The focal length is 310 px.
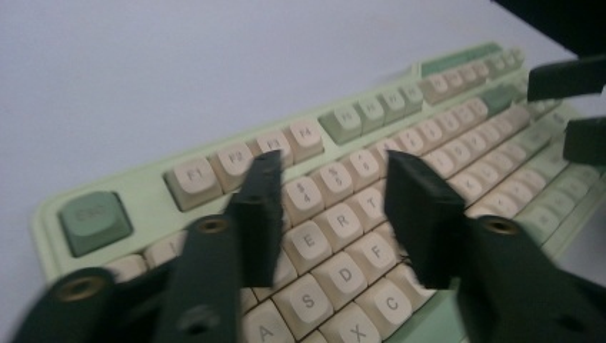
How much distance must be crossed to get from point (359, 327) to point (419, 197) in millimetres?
60

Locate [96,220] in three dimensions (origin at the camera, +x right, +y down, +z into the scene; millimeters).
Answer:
(-71, 17, 106)

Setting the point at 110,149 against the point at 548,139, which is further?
the point at 548,139

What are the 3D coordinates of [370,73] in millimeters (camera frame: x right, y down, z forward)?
(59, -85, 268)

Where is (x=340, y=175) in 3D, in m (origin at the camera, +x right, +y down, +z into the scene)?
(0.018, 0.002, 0.147)

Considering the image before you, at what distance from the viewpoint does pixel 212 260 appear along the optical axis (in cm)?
6.3

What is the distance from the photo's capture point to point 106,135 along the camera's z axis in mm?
171

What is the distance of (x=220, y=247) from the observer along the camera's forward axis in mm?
66

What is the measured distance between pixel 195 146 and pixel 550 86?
233 millimetres

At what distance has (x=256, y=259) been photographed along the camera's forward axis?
0.079 m

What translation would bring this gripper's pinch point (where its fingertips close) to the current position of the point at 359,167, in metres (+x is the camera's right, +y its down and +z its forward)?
(0.018, -0.004, 0.041)

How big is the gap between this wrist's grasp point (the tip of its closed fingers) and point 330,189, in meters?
0.030

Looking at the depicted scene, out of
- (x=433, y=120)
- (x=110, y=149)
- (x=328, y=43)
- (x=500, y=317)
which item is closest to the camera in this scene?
(x=500, y=317)

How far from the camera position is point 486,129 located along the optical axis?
0.202 meters

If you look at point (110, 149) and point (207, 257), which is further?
point (110, 149)

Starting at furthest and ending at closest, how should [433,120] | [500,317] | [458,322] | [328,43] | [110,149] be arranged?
[328,43]
[433,120]
[110,149]
[458,322]
[500,317]

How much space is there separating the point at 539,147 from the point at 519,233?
183 mm

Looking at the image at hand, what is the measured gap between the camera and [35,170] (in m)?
0.150

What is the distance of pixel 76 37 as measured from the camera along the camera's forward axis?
0.209m

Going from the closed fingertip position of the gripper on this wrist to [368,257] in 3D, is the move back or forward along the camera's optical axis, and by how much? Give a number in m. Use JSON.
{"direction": "forward", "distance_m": 0.018}

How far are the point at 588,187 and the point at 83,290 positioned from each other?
0.263 meters

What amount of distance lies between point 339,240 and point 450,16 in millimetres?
374

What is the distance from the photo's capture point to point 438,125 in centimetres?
19.1

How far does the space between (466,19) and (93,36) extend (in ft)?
1.333

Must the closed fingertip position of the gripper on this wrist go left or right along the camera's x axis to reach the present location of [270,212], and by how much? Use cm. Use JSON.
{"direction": "left", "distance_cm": 1.8}

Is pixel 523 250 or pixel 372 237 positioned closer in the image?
pixel 523 250

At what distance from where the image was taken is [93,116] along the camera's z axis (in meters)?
0.176
